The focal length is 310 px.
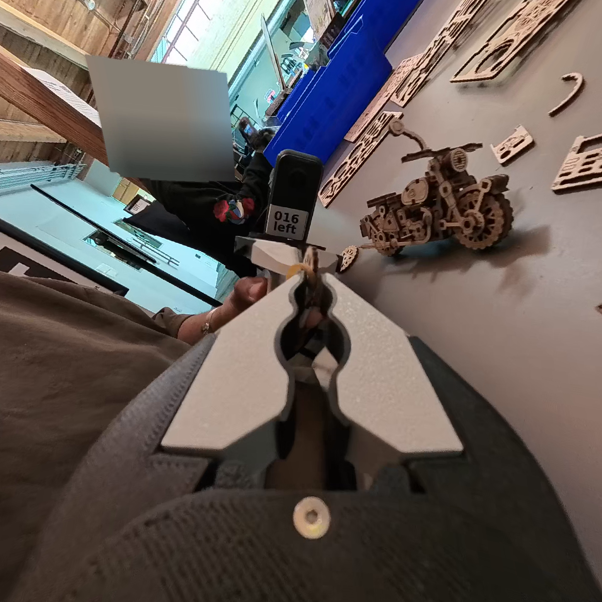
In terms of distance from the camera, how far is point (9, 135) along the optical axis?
3932 mm

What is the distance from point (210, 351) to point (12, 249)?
847mm

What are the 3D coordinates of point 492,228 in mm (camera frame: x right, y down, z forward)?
(110, -42, 173)

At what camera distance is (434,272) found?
0.701 ft

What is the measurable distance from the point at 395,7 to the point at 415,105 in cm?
58.7

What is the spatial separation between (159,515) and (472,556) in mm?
48

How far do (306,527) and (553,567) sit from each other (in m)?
0.038

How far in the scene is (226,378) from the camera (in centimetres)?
8.0

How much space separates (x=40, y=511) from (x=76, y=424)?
0.189 feet

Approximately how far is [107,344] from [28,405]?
0.086 m

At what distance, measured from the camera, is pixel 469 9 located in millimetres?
398

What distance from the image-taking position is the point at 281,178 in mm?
293

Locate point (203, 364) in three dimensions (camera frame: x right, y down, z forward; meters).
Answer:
(-0.026, 0.017, 0.085)

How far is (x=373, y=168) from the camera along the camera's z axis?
0.414 m

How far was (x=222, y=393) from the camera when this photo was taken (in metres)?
0.076

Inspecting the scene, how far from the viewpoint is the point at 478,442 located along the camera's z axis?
0.064 meters

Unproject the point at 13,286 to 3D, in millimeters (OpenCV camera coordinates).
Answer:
(-281, -15, 321)

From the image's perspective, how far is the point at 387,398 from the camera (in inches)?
2.91
